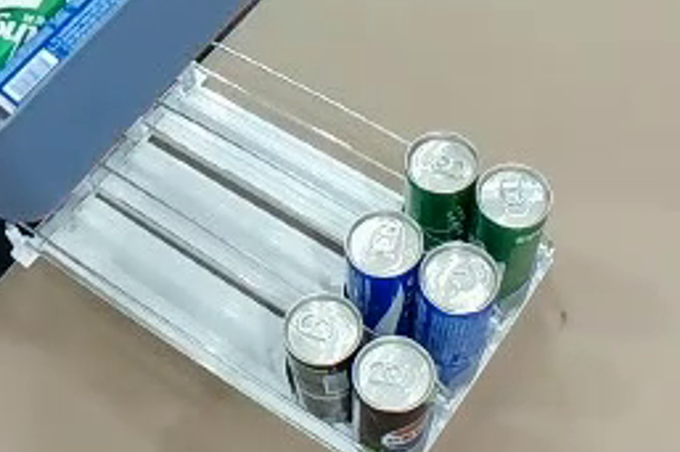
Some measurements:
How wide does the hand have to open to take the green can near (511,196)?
roughly 47 mm

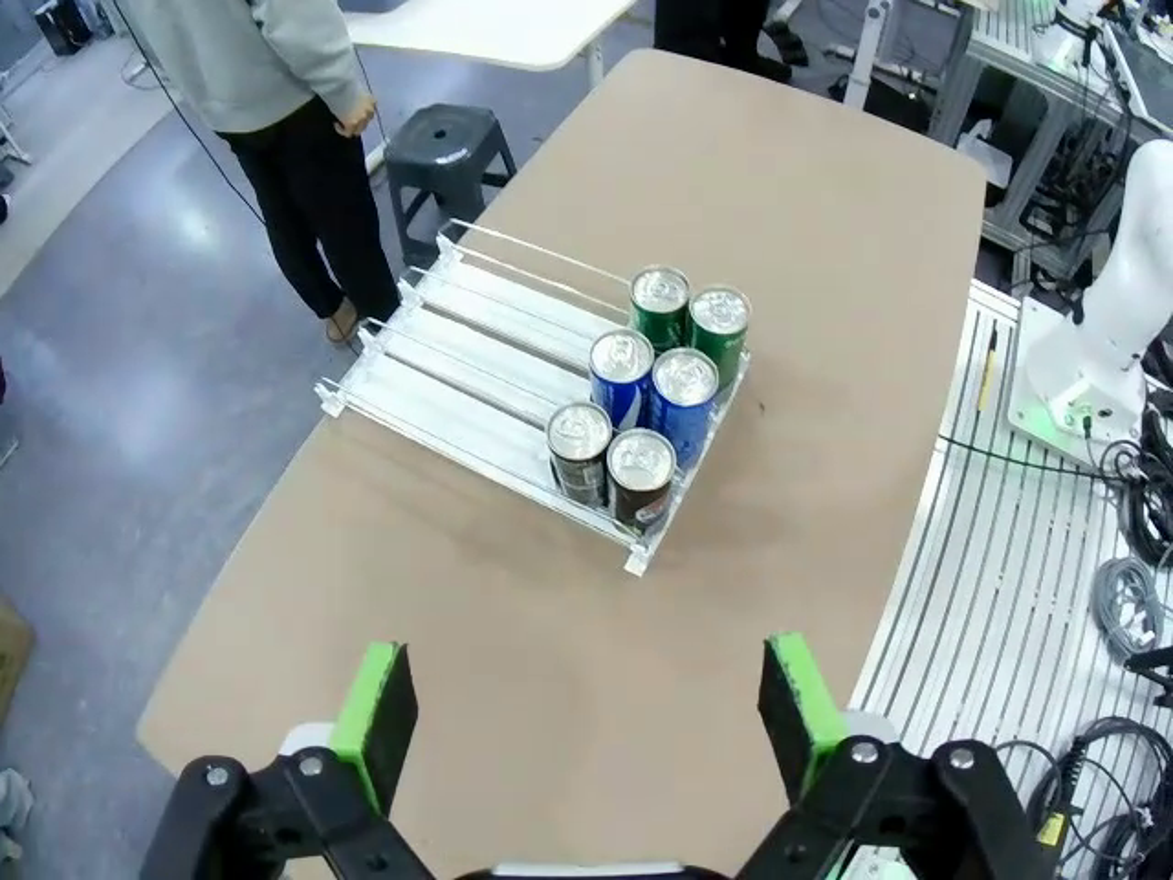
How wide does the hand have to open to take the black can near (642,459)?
roughly 46 mm

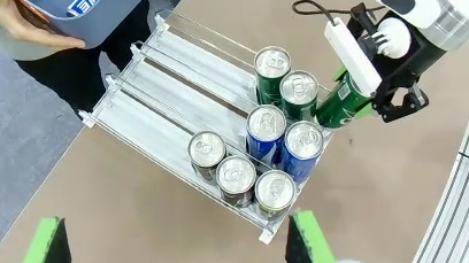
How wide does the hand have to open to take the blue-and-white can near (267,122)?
roughly 45 mm

